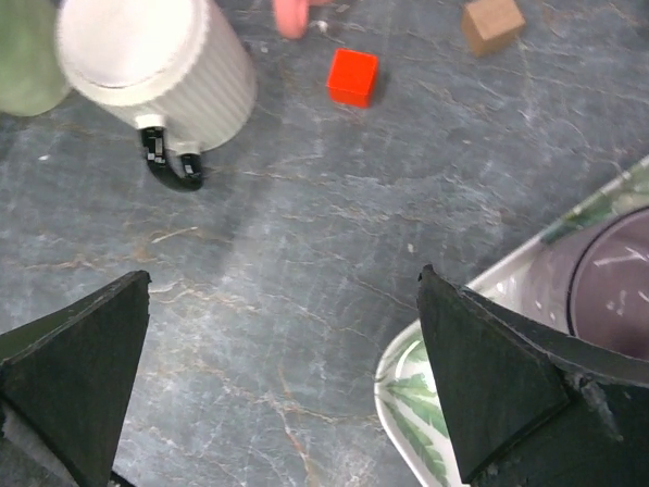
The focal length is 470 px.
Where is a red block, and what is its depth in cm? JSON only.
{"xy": [352, 77], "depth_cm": 28.2}
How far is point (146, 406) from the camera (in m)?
0.313
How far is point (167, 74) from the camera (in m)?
0.228
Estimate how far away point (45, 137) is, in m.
0.345
